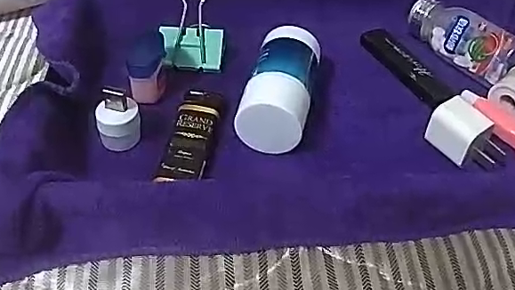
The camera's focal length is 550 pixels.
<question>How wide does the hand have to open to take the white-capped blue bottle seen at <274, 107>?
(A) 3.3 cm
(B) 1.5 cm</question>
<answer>A</answer>
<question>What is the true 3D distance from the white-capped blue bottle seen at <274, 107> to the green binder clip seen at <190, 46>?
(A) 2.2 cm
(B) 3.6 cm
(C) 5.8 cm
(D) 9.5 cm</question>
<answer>D</answer>
